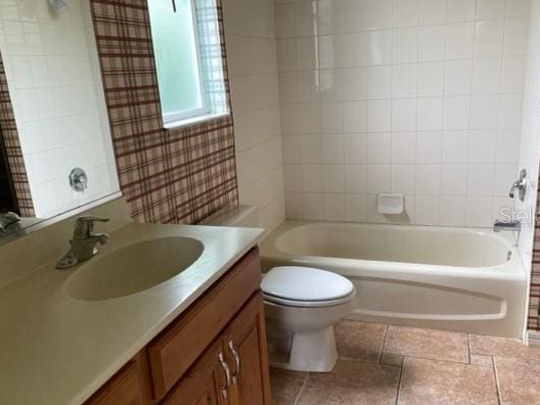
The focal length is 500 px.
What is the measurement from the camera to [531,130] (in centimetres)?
254

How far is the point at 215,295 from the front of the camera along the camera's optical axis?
4.54 feet

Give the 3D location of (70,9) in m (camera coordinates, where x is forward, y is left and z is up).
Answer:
(1.66, 0.66, 0.64)

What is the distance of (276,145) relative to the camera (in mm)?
3394

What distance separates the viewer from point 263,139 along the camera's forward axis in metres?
3.15

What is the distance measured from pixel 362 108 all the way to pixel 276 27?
2.53 ft

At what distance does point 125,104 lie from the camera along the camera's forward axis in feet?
6.03

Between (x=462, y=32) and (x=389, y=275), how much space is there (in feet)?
4.87

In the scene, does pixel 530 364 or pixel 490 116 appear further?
pixel 490 116

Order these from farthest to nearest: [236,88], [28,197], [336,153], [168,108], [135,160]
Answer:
[336,153], [236,88], [168,108], [135,160], [28,197]

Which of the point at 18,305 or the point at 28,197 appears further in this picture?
the point at 28,197

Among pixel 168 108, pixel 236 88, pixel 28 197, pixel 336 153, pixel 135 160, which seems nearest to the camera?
pixel 28 197

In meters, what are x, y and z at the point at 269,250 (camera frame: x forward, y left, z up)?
(3.03, 0.00, -0.29)

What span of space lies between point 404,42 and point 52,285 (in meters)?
2.51

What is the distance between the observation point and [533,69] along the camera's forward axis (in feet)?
8.46

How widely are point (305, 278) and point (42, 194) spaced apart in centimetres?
125

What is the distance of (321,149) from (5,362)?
268 centimetres

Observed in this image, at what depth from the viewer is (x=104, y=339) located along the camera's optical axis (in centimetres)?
103

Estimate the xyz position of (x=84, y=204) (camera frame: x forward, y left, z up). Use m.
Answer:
(1.71, 0.64, -0.01)

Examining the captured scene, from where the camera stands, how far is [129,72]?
6.12 ft

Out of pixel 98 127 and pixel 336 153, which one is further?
pixel 336 153

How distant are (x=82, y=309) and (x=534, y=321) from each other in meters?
2.18

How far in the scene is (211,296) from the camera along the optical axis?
53.6 inches
